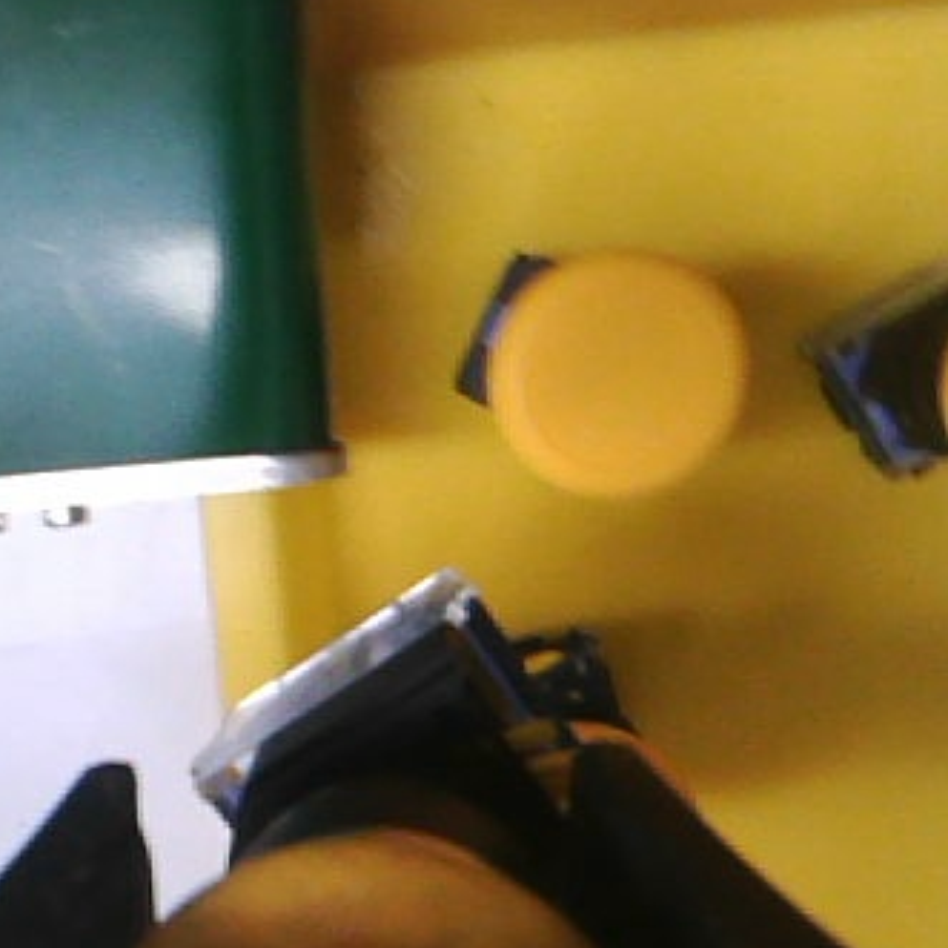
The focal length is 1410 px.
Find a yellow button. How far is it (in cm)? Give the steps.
Position in the image: (620, 359)
Opposite edges: (491, 373), (746, 373)
Size in the image = 746 − 491 = 255 px
True size ≈ 3.7 cm
Depth = focal length × true size ÷ size in the image = 1410 × 3.7 ÷ 255 = 20.5 cm
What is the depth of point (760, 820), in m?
0.294
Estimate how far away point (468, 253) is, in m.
0.282
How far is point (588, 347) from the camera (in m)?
0.208
